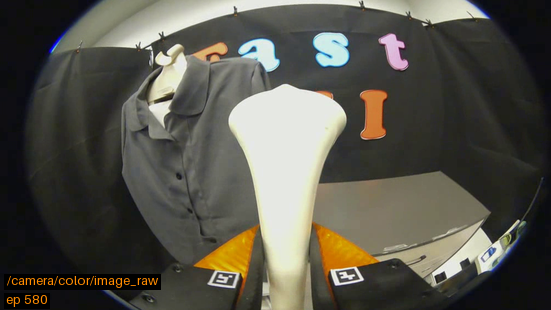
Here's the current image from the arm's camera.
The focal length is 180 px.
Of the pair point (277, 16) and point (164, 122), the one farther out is point (277, 16).
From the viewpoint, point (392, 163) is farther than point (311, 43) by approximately 8 inches.
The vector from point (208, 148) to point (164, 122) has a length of 5 inches.
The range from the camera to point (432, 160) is 36 inches.
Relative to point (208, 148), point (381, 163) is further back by 26 inches.
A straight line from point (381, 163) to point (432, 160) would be 19 inches long.
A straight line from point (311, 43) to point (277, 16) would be 12 inches long.
